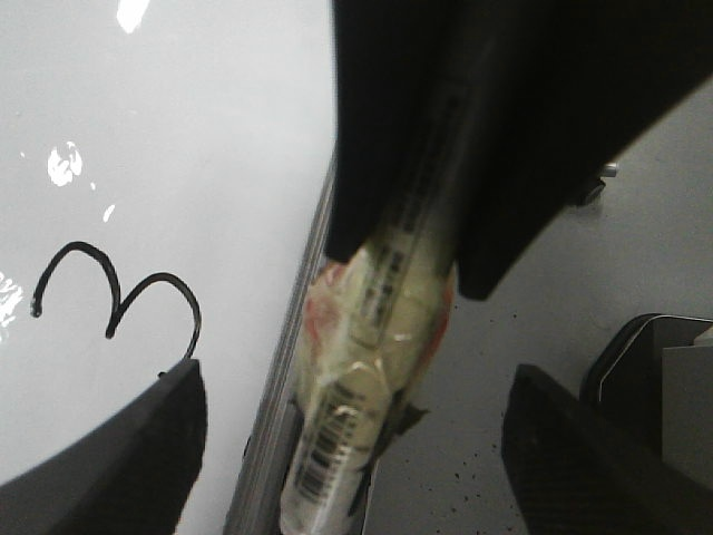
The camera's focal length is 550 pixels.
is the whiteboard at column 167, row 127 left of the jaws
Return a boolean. True
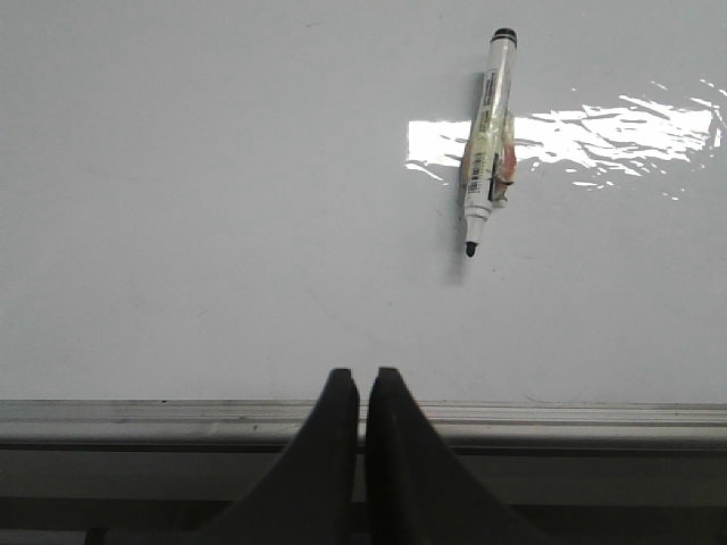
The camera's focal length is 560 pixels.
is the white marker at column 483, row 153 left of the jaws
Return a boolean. False
